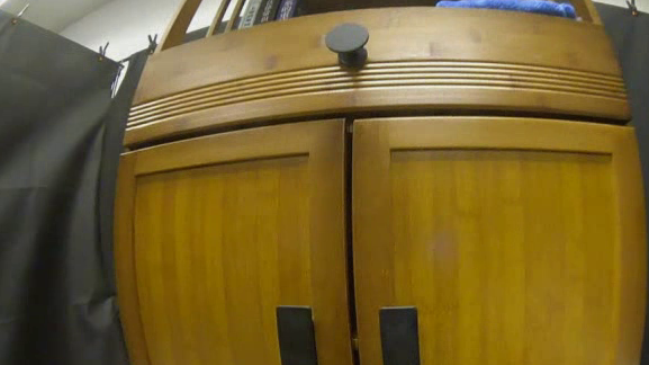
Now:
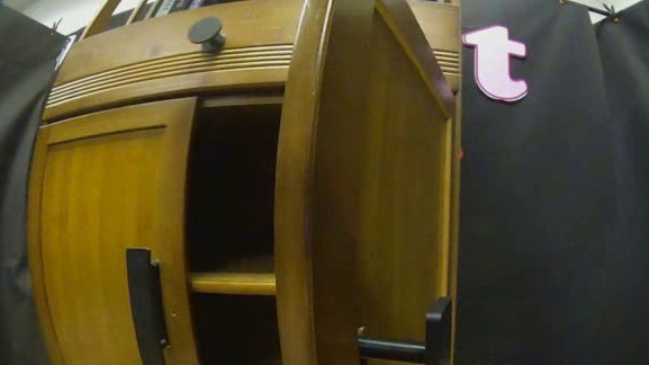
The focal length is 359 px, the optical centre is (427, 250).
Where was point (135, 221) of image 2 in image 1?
[276, 261]
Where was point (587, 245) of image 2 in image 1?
out of view
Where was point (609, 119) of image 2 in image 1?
out of view
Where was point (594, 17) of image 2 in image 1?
out of view
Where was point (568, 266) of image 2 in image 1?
out of view
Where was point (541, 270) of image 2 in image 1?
out of view
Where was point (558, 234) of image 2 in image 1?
out of view
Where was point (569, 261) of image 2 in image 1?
out of view
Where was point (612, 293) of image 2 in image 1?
out of view
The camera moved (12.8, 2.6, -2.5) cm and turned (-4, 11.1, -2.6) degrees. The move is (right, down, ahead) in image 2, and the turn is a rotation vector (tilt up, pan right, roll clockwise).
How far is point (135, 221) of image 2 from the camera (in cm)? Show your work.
In image 1: (276, 261)
Lens distortion: too large to triangulate
Depth ≈ 29.9 cm
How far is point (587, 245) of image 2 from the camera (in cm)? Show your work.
In image 1: out of view, so can't triangulate
Depth ≈ 104.8 cm
